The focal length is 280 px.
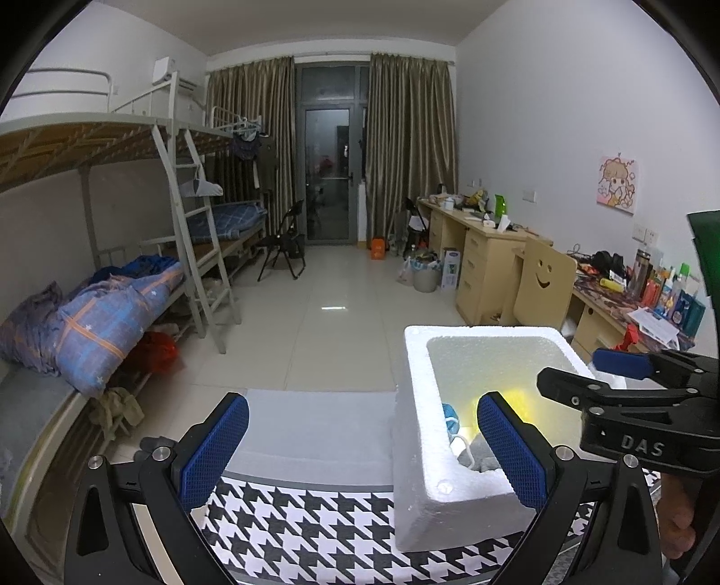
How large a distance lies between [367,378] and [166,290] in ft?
4.065

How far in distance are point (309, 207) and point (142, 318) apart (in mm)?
3012

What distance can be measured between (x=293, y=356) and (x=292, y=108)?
120.14 inches

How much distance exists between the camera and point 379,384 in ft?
4.817

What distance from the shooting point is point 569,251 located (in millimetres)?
1392

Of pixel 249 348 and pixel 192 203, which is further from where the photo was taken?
pixel 192 203

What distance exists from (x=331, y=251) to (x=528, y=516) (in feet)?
11.692

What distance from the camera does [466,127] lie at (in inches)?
103.94

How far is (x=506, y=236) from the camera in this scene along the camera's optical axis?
1533 millimetres

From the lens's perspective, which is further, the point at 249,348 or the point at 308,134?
the point at 308,134

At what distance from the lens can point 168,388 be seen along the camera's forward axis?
4.237ft

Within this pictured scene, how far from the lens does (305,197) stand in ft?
11.334

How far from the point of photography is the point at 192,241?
7.681ft

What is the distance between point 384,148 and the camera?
3018 millimetres

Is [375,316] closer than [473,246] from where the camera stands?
No

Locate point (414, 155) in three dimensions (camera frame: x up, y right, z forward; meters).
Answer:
(2.013, 0.671, 3.071)

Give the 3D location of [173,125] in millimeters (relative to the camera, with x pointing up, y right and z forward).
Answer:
(1097, -1101, 1047)
